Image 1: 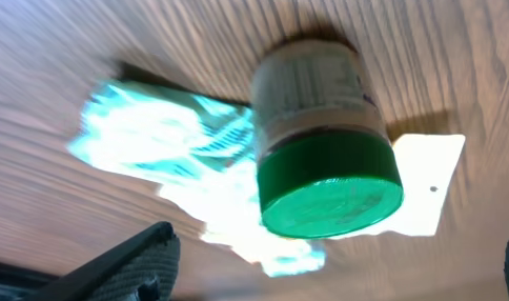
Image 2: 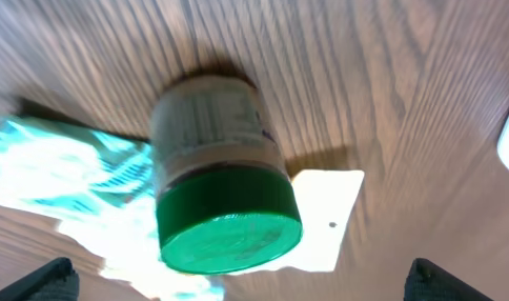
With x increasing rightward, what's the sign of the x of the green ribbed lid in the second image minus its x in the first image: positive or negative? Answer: negative
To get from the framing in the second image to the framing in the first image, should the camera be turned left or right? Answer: left
